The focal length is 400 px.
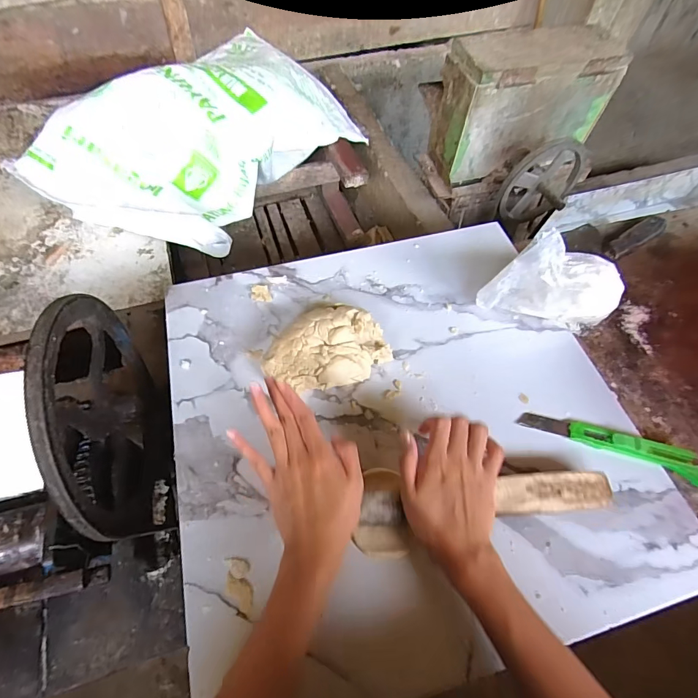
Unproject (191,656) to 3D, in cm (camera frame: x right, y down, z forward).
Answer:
(-13.3, 25.9, 33.9)

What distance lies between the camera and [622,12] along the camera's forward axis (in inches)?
54.89

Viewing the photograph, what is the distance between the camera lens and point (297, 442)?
36.8 centimetres

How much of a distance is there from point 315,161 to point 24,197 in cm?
67.9

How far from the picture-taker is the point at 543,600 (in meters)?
0.365

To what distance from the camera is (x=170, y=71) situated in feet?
2.707

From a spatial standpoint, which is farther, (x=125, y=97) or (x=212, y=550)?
(x=125, y=97)

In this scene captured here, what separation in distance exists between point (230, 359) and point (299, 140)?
0.664 m

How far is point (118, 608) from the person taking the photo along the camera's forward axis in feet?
1.775

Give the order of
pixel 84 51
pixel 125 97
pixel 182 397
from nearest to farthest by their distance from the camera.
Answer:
1. pixel 182 397
2. pixel 125 97
3. pixel 84 51

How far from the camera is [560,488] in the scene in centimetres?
38.8

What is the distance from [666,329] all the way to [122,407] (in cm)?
67.9

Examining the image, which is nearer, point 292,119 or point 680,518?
point 680,518

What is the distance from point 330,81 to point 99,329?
113.3 centimetres

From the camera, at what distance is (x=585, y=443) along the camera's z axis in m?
0.431

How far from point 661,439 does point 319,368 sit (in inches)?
15.38

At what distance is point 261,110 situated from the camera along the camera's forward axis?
83.9 cm

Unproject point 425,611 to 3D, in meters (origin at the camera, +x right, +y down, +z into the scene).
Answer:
(0.068, 0.236, 0.361)

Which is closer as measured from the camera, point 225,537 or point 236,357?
point 225,537

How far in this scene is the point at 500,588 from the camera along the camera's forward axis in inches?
12.41

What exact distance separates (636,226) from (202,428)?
0.677 meters

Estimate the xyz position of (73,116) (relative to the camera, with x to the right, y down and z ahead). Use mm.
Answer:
(-539, -454, 785)

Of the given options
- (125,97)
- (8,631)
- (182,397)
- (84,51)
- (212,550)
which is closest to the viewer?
(212,550)
